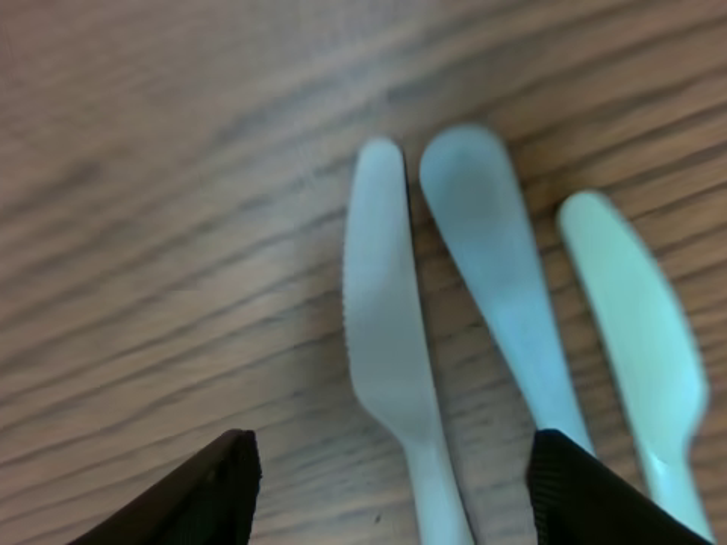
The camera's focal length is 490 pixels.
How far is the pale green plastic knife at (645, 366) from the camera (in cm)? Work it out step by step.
Actual size ≈ 2.3 cm
Opposite edges: (617, 376), (697, 349)
Apparent size = √((697 - 617)² + (376 - 349)²) = 84 px
Depth = focal length × actual size / apparent size = 490 × 2.3 / 84 = 13.4 cm
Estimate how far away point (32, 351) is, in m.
0.14
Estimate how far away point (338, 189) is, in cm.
12.9
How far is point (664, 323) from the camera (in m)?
0.13
